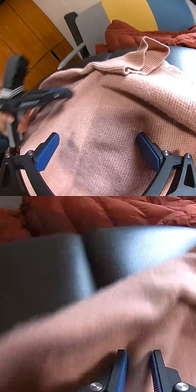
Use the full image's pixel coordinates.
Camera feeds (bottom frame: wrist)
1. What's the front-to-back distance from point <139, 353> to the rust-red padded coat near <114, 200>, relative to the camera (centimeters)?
28.5 cm
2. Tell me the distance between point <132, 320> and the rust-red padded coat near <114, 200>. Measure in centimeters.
39.3 cm
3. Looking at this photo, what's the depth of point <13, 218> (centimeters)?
44.4 cm
